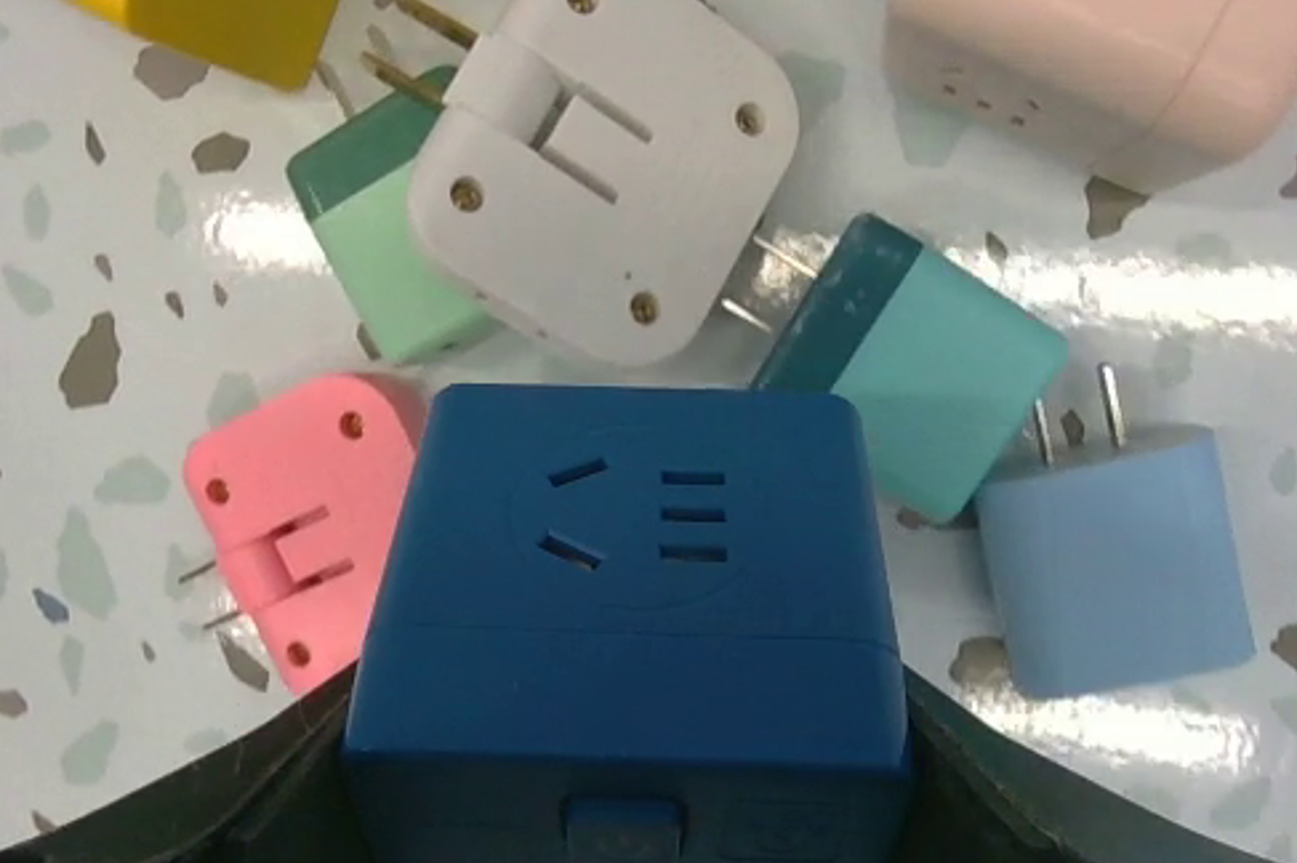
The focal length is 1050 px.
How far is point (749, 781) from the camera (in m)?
0.103
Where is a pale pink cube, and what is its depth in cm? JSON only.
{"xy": [1141, 3], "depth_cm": 13.8}
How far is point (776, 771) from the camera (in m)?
0.102
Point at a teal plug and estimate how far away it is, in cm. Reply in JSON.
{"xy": [920, 360], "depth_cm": 18.3}
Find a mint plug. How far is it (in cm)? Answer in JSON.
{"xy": [360, 225], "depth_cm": 19.8}
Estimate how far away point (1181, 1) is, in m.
0.137
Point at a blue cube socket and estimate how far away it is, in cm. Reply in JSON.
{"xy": [627, 667], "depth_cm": 10.9}
